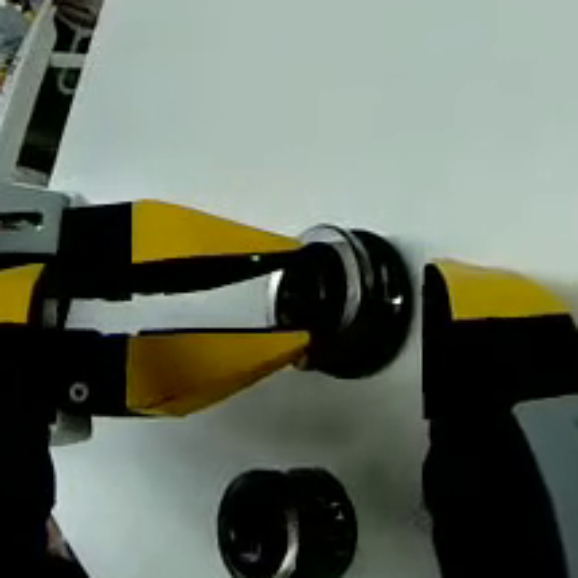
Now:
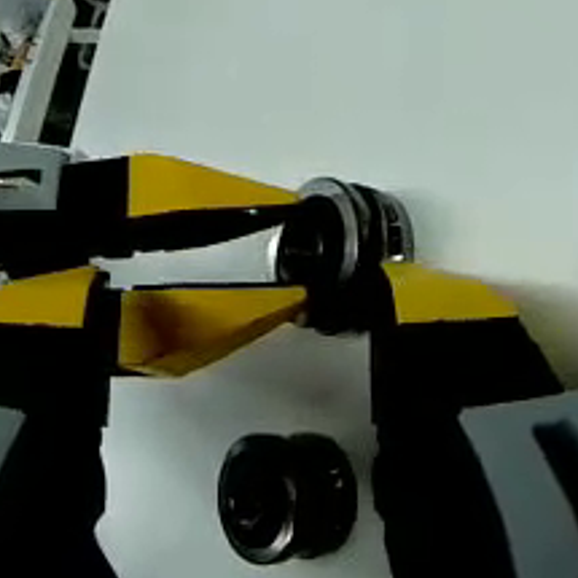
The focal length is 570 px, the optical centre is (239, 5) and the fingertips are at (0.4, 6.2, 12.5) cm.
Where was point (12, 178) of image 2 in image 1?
[11, 220]
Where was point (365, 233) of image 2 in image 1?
[368, 279]
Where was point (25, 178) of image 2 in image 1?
[25, 221]
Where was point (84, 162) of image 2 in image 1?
[85, 206]
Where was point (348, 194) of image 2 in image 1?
[348, 241]
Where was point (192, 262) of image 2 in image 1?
[191, 306]
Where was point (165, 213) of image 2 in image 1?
[169, 259]
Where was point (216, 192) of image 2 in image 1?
[219, 239]
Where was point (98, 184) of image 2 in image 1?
[100, 228]
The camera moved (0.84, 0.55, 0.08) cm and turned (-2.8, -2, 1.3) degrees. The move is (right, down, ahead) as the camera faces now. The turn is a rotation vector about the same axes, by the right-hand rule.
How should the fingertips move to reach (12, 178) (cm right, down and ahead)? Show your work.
Same point in image 1: (11, 220)
Lens distortion: noticeable, but triangulation still works here
With the camera's turn undone = (11, 220) rotated by (2.8, 2, -1.3) degrees = (42, 191)
Disparity in x = 42 - 12 = 30 px
Pixels from centre = 42 - 239 = -197 px
Depth = (focal length × move right - pixels from centre × move ahead) / disparity = (570 × 0.84 - (-197) × 0.08) / 30 = (478.8 - (-15.76)) / 30 = 494.56 / 30 = 16.5 cm
Right of the camera ≈ -7.2 cm
Down from the camera ≈ 5.5 cm
Offset = (right, down, depth) - fingertips = (-7.2, 5.5, 16.5) - (0.4, 6.2, 12.5) = (-7.6, -0.7, 4.0) cm
Is that point where the fingertips would close? no
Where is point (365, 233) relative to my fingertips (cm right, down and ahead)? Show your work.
Same point in image 1: (368, 279)
Lens distortion: too large to triangulate
Depth by eye ≈ 12.7 cm
Right of the camera ≈ 3.0 cm
Down from the camera ≈ 5.5 cm
Offset = (right, down, depth) - fingertips = (3.0, 5.5, 12.7) - (0.4, 6.2, 12.5) = (2.6, -0.7, 0.2) cm
Is that point where the fingertips would close? maybe
